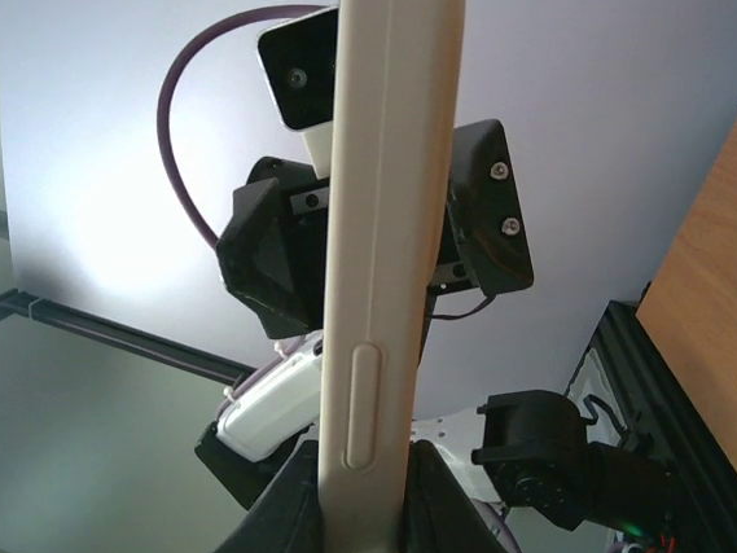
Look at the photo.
depth to the spot at column 702, row 180 = 58.6 centimeters
camera proximity the spot at column 12, row 14 vs the spot at column 593, row 538 = the spot at column 593, row 538
3D distance between the spot at column 659, row 150 and the spot at column 1, row 483 = 146.6 centimeters
the spot at column 617, row 170 distance from the spot at column 324, row 474 = 63.3 centimeters
line length the spot at column 593, row 538 to the spot at column 702, row 180 = 41.4 centimeters
the spot at column 1, row 483 observed depth = 115.3 centimeters
camera depth of the spot at column 617, row 170 = 60.1 centimeters
